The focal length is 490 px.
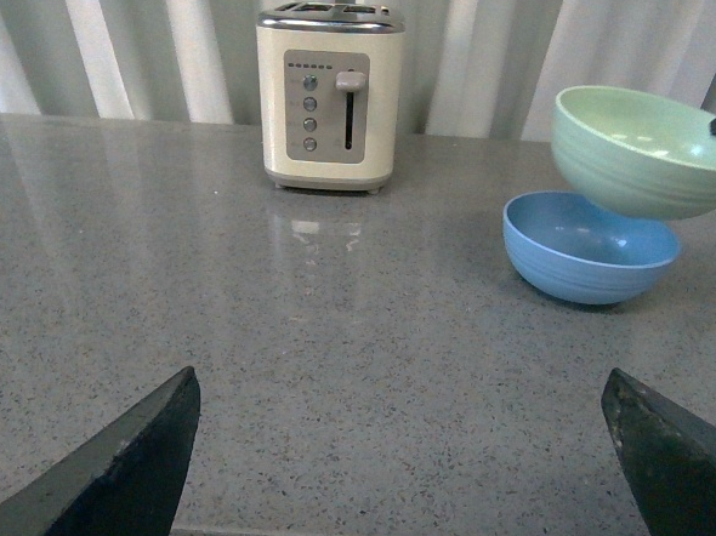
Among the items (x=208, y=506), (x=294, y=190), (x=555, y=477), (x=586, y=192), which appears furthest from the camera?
(x=294, y=190)

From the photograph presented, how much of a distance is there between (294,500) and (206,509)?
4.1cm

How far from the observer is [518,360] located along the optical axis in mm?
327

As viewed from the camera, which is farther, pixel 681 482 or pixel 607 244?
pixel 607 244

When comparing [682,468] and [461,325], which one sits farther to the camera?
[461,325]

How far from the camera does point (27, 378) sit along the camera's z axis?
292 millimetres

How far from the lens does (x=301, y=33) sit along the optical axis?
1.515 ft

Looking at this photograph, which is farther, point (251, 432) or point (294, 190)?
point (294, 190)

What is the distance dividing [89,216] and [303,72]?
26.6 cm

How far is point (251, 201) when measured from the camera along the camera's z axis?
0.546m

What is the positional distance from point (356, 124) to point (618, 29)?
487 mm

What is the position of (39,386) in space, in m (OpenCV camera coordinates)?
(-0.194, 0.072, 0.287)

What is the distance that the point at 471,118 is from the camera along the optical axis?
0.807 metres

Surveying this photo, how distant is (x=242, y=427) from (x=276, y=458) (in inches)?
1.19

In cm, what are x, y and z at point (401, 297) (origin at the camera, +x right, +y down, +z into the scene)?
(3.5, 2.4, 39.1)

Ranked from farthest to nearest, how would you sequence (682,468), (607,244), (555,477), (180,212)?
(180,212), (607,244), (555,477), (682,468)

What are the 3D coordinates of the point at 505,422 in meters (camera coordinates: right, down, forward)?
(0.085, 0.090, 0.278)

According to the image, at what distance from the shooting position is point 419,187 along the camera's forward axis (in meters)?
0.609

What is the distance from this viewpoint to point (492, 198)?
0.590m

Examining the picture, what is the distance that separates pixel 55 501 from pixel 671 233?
16.97 inches

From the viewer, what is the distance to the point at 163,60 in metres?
0.777

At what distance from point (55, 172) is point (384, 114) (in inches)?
16.58

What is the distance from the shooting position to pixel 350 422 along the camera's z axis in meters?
0.273
